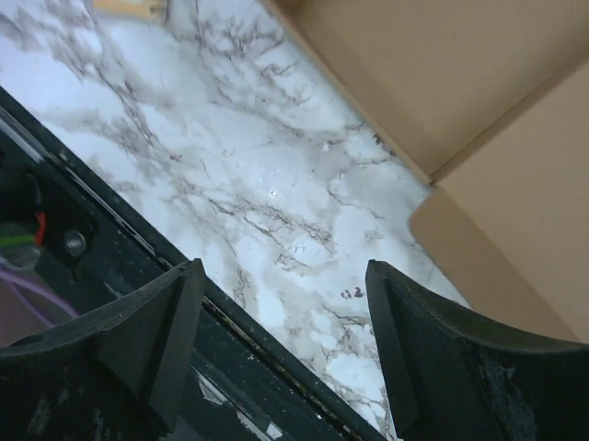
> From this vantage point, how far off is point (x=158, y=395)? Report lengths in inches. No need to be exact.
Estimated at 4 in.
> Need to know the nearer one: point (x=558, y=371) or point (x=402, y=144).
The closer one is point (x=558, y=371).
> Given 30 in, is point (x=110, y=68) nearer the camera than that? Answer yes or no.
Yes
> Based on this photo, what's the distance between point (x=275, y=128) and point (x=61, y=84)? Report lengths in inches. No need to be exact.
approx 10 in
> If you measured from the camera, would point (x=401, y=65) or point (x=61, y=84) be closer?
Point (x=401, y=65) sits closer.
> How far off is point (x=275, y=128) from whoever took this picture? Report lengths in inches. No need to be exact.
Somewhere near 13 in.
